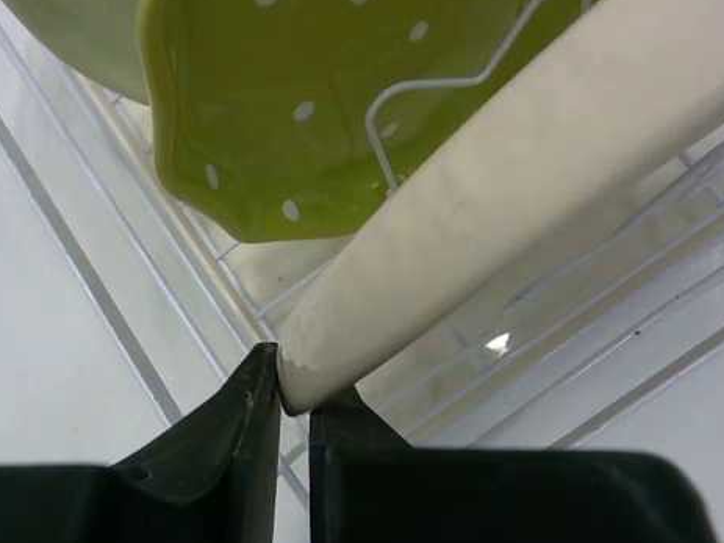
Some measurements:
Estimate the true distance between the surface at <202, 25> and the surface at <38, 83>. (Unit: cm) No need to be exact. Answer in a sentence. Taking depth into account, the surface at <202, 25> and the surface at <38, 83> are 26 centimetres apart.
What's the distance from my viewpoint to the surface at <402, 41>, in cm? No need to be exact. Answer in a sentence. Relative to the camera, the surface at <402, 41> sits at a depth of 18 centimetres.
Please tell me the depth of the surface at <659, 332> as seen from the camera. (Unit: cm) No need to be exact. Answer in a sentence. The surface at <659, 332> is at a depth of 28 centimetres.
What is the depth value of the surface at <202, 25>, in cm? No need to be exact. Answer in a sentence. The surface at <202, 25> appears at a camera distance of 13 centimetres.
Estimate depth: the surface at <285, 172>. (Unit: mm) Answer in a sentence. The camera sees the surface at <285, 172> at a depth of 199 millimetres.
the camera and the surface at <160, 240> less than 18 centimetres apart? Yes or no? no
